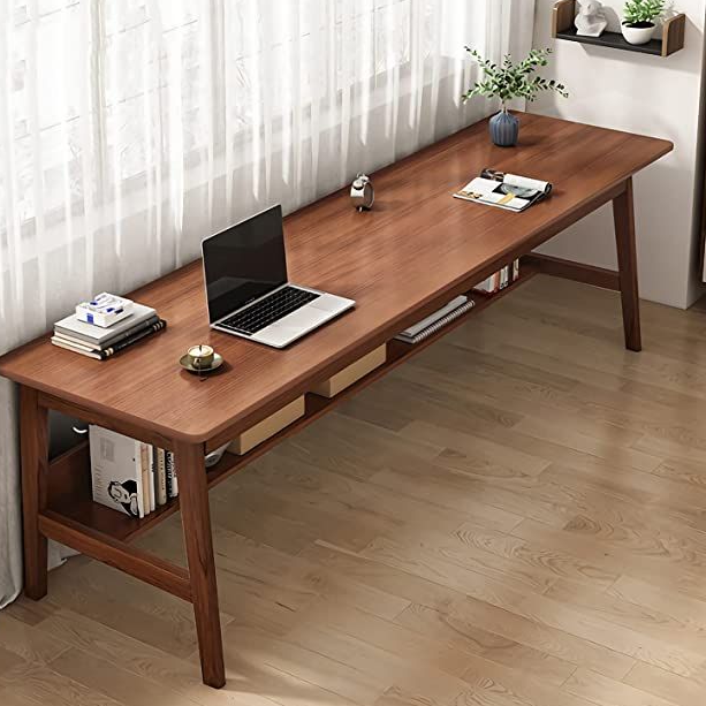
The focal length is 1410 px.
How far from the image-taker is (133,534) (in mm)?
3397

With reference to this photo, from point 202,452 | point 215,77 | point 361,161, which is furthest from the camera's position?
point 361,161

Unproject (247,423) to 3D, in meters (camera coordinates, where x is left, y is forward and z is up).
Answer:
(0.23, 3.05, -0.15)

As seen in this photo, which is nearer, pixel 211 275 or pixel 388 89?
pixel 211 275

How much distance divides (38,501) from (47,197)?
2.39 ft

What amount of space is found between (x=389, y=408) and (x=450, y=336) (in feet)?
1.84

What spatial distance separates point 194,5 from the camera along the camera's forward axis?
3.53 metres

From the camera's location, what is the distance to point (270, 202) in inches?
159

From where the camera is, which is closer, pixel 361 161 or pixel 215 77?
pixel 215 77

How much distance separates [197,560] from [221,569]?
530 millimetres

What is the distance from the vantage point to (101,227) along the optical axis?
3487 millimetres

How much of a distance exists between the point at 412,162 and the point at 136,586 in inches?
65.4

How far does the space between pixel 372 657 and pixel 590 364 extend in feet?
5.43

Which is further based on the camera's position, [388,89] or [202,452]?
[388,89]

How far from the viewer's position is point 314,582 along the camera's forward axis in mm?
3567

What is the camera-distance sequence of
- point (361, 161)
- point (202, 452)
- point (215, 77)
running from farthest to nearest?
point (361, 161) > point (215, 77) > point (202, 452)

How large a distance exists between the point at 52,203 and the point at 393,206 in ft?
3.69

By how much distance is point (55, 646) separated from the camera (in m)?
3.35

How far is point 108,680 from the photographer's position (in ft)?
10.6

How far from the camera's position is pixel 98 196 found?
3.43m

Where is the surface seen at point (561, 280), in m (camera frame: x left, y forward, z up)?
(-0.77, 5.21, 0.27)

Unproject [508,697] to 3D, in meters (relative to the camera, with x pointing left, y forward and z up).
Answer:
(-0.35, 3.16, -0.78)

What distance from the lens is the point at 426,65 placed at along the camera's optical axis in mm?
4576
